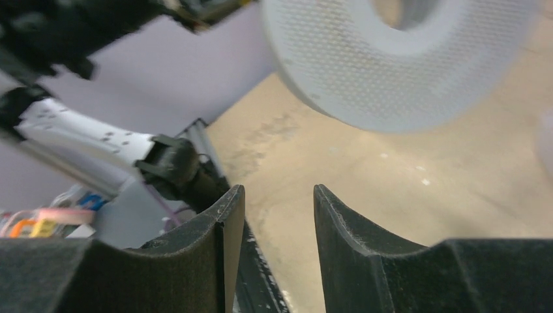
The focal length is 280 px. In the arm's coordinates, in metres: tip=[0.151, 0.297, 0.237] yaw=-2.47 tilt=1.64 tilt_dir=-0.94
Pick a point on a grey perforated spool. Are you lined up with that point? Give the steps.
Grey perforated spool: pixel (392, 79)
Going straight down, the gripper lands at: (389, 303)
Error right in the image ~ 0.076 m
Error up in the image ~ 0.083 m
Image right, in the arm's axes = (cos(yaw), sin(yaw)) = (cos(-2.47), sin(-2.47)) = (-0.783, -0.622)
Image up, in the arm's axes = (-sin(yaw), cos(yaw)) = (0.622, -0.783)
Move = error right * image right + error up * image up = 0.076 * (-0.783, -0.622) + 0.083 * (0.622, -0.783) = (-0.008, -0.112) m
Target = tip + move = (0.151, 0.297) + (-0.008, -0.112) = (0.143, 0.185) m
Distance to move = sqrt((-0.008)**2 + (-0.112)**2) = 0.112 m
Lined up (within 0.02 m)? 0.112 >= 0.02, so no
